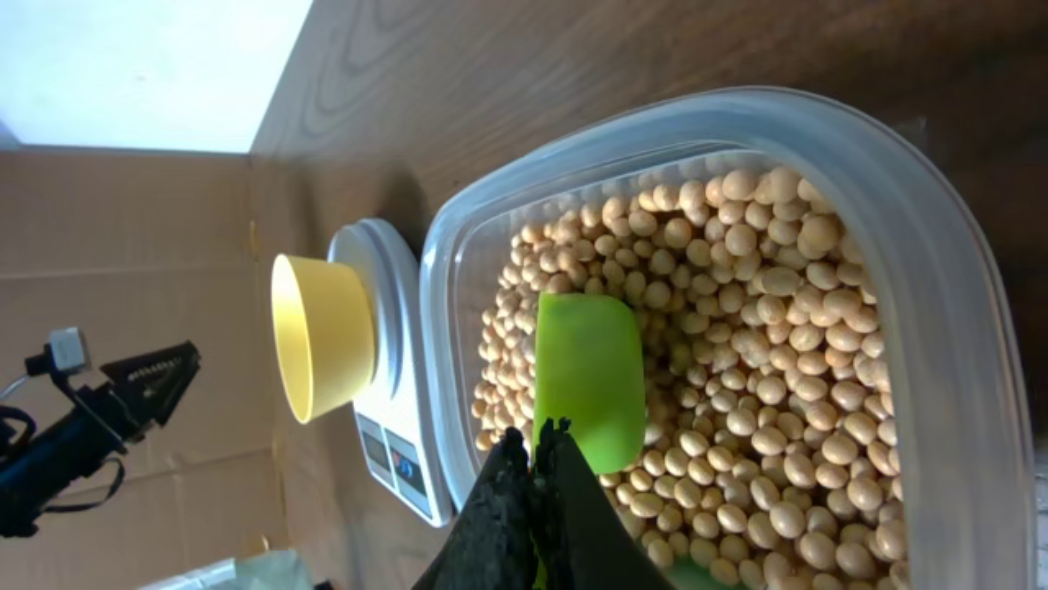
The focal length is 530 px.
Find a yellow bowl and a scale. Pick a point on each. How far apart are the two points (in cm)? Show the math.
Yellow bowl: pixel (321, 310), depth ≈ 33.4 cm
Scale: pixel (369, 248), depth ≈ 36.7 cm
Difference across the image ≈ 4.7 cm
Depth difference = 36.7 - 33.4 = 3.3 cm
Distance = √(difference across the image² + depth difference²) = √(4.7² + 3.3²) = 5.7 cm
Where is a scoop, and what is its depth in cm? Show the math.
Position in the image: (587, 335)
Edge pixels: (536, 381), (642, 385)
Size in the image = √((642 - 536)² + (385 - 381)²) = 106 px
True size ≈ 2.4 cm
Distance from the camera = focal length · true size / size in the image = 530 · 2.4 / 106 = 12.0 cm
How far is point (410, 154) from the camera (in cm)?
37.9
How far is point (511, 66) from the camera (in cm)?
26.2
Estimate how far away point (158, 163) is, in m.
0.996
